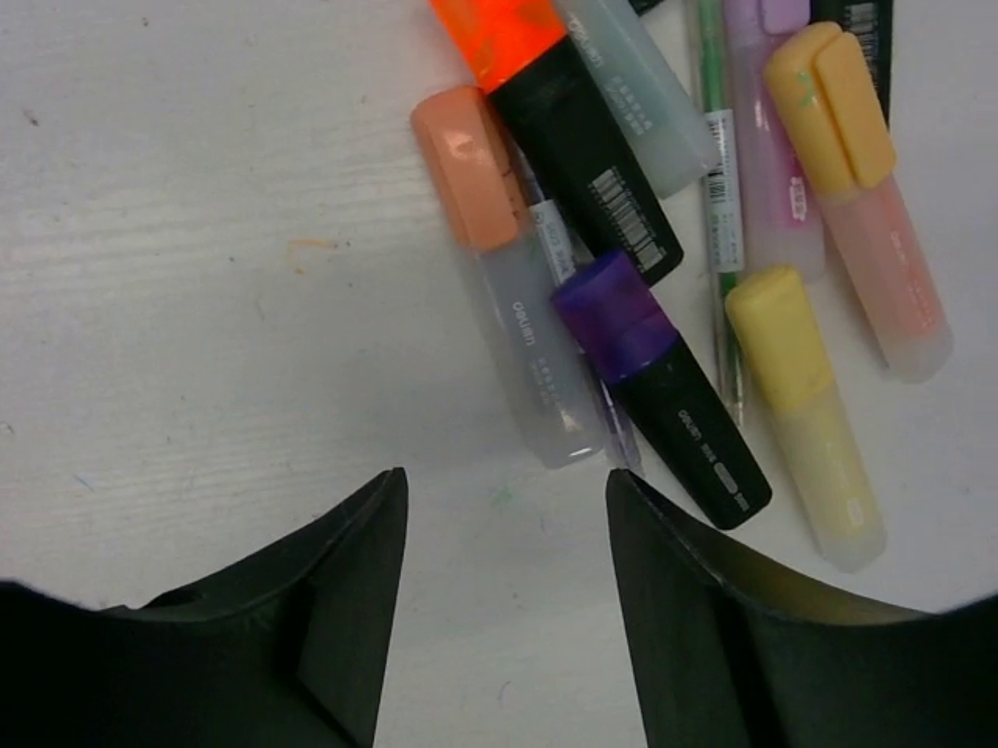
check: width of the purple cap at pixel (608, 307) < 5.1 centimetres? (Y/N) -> Y
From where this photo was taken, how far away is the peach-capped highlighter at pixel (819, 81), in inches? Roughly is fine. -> ~6 inches
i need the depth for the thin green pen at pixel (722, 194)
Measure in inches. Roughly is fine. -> ~7 inches
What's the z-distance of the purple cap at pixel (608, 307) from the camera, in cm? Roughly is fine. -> ~18 centimetres
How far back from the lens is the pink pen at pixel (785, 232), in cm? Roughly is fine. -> ~19 centimetres
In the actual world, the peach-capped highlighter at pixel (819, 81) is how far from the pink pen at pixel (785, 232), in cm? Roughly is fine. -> ~4 centimetres
